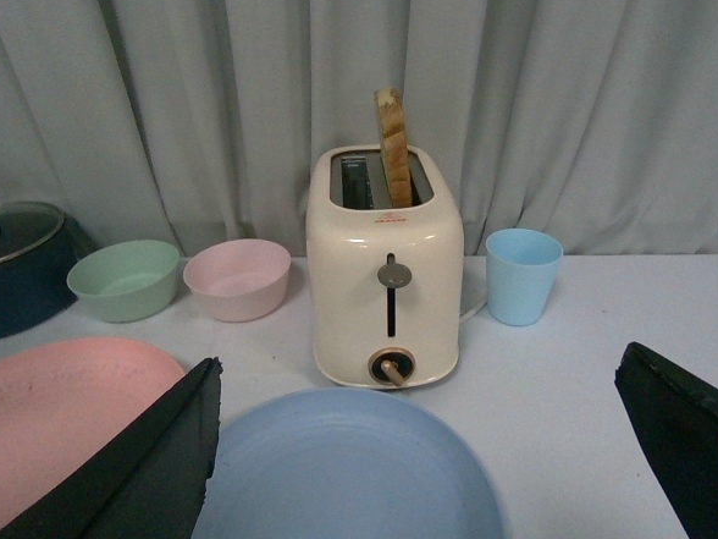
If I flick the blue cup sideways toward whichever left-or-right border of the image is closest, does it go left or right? right
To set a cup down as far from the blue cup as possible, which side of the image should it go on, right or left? left
